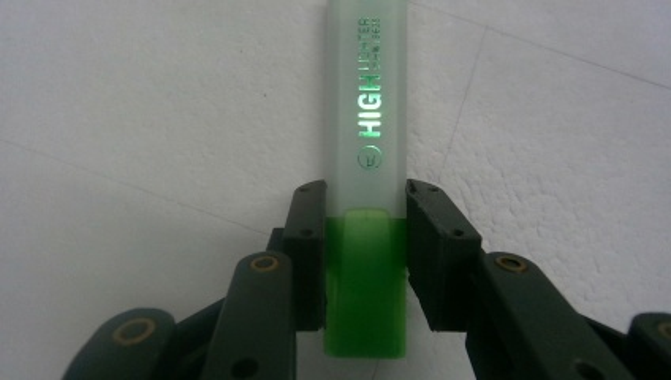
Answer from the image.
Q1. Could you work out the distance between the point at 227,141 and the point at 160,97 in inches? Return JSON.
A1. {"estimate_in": 1.1}

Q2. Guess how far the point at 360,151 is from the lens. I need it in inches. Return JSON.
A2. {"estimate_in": 3.4}

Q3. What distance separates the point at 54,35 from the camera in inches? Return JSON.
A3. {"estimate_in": 4.6}

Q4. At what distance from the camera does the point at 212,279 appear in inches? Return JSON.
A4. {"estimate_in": 4.3}

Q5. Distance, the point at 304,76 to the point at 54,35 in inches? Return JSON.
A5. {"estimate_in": 3.4}

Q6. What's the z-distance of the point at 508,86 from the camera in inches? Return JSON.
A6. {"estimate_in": 4.6}

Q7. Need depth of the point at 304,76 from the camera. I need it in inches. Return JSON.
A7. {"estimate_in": 4.6}

